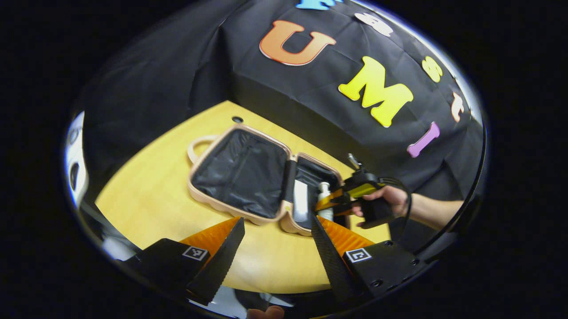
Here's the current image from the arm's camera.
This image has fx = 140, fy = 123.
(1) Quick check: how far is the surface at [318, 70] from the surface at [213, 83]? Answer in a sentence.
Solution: The distance of the surface at [318, 70] from the surface at [213, 83] is about 0.499m.
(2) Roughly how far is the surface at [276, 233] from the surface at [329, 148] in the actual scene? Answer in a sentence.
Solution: The real-world distance between the surface at [276, 233] and the surface at [329, 148] is approximately 0.542m.
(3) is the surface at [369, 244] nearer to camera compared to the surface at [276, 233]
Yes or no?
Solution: yes
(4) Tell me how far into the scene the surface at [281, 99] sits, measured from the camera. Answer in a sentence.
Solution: Relative to the camera, the surface at [281, 99] sits at a depth of 0.577m.
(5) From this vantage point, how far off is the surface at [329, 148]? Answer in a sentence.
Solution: From the viewpoint of this photo, the surface at [329, 148] is 0.700m away.
